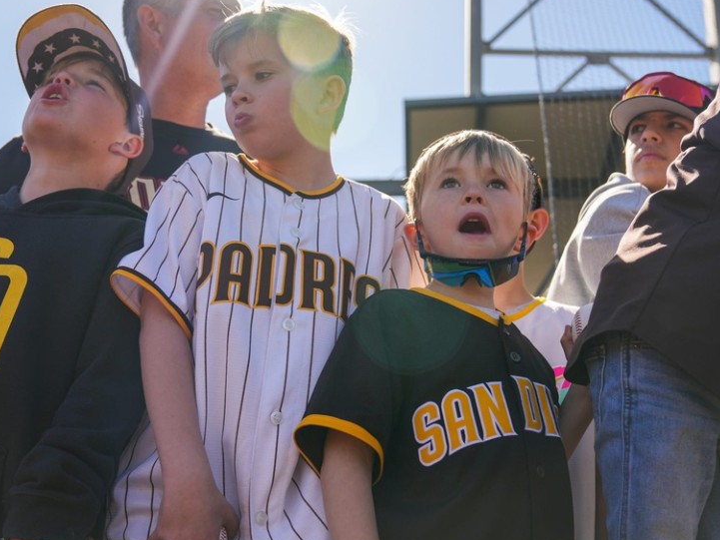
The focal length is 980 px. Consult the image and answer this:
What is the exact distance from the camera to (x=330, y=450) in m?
1.52

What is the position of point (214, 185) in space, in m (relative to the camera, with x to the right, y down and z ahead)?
(-0.27, -0.16, 1.84)

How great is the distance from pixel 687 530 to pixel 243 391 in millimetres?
725

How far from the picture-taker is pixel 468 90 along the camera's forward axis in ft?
27.3

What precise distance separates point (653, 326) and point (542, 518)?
35 centimetres

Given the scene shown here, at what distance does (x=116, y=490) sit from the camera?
162 centimetres

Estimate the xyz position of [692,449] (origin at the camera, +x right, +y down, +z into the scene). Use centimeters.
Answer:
(49, 27, 144)

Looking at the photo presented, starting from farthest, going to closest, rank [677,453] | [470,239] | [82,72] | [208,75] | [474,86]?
[474,86] > [208,75] > [82,72] > [470,239] > [677,453]

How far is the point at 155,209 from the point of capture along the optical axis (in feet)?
5.86

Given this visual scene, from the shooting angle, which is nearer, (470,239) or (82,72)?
(470,239)

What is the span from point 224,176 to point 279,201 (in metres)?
0.12

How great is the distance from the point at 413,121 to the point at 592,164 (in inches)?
56.1

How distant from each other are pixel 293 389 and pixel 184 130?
1230 mm

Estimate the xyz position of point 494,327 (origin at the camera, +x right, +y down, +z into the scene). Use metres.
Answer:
(0.24, 0.10, 1.73)

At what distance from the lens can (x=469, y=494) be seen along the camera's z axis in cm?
150

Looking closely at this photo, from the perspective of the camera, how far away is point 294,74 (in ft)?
6.45

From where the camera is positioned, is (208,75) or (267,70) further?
(208,75)

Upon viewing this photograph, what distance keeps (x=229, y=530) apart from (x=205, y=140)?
1362mm

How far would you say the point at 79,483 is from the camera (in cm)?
151

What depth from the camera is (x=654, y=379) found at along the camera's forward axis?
1465mm

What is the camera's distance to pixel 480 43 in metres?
8.69

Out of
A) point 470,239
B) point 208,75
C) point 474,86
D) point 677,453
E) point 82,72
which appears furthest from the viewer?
point 474,86

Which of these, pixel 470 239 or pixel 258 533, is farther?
pixel 470 239
